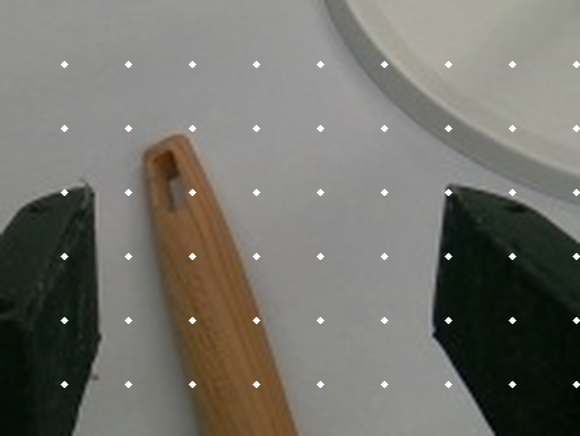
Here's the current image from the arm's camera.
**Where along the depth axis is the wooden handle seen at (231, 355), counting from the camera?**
6.7 inches.

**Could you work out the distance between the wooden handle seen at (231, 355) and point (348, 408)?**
1.6 inches.

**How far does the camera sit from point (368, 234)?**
8.7 inches.

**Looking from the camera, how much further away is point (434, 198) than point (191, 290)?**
2.1 inches.

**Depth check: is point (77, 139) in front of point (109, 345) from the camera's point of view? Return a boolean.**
False

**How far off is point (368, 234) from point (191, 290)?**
2.6 inches.

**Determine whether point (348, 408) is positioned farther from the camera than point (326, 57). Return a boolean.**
False

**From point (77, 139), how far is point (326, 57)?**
3.7 inches.

